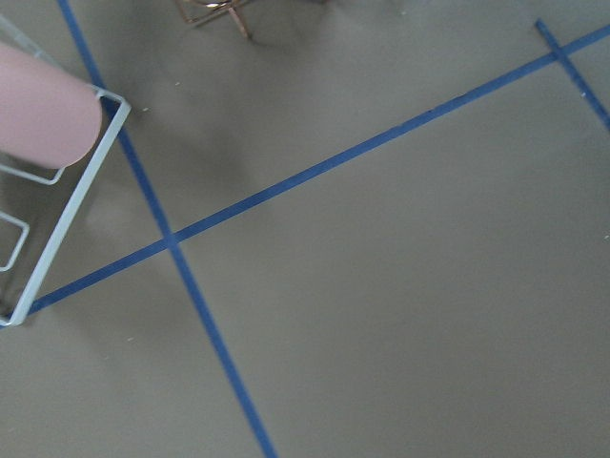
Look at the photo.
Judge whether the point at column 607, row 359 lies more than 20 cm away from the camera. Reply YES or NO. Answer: YES.
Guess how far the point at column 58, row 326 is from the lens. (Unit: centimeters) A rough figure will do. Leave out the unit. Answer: 38
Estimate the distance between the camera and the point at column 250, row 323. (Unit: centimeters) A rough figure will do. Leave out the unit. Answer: 37
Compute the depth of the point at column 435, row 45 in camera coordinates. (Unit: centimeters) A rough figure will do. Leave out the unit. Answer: 41
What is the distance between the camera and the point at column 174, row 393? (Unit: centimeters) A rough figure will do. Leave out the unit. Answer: 37
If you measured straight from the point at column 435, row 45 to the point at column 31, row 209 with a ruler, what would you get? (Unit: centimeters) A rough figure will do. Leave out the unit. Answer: 39
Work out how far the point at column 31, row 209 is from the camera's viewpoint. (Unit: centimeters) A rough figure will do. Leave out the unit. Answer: 39
